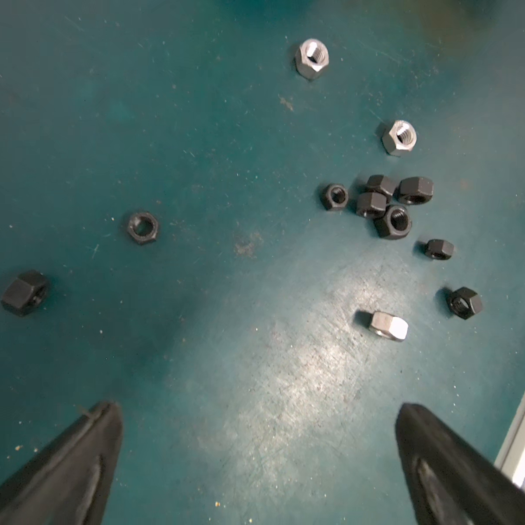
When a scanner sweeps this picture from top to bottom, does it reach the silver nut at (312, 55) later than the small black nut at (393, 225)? no
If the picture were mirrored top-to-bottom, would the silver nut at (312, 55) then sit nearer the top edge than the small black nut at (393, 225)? no
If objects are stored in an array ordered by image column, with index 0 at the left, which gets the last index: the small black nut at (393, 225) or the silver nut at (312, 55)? the small black nut
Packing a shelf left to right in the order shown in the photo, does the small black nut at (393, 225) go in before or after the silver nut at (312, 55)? after
